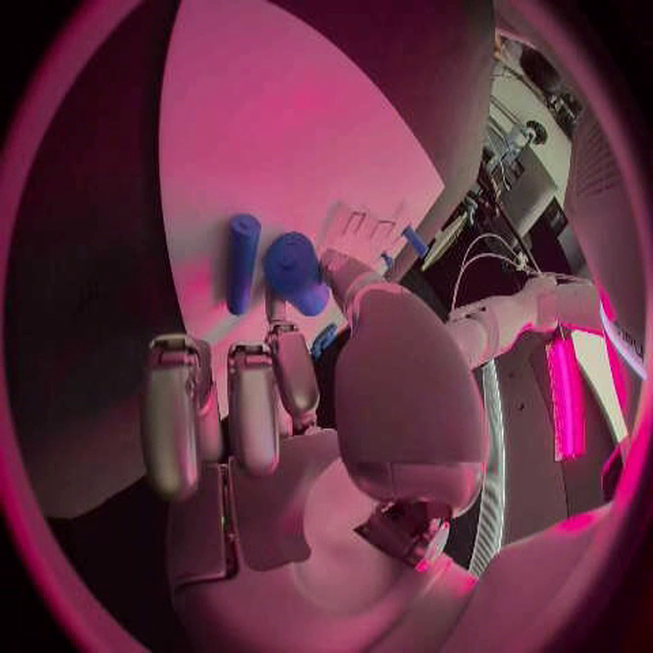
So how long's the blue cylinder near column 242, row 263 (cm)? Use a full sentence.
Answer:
The actual length of the blue cylinder near column 242, row 263 is close to 4.9 centimetres.
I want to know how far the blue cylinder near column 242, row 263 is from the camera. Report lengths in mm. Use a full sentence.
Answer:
The distance between the lens and the blue cylinder near column 242, row 263 is 82 millimetres.
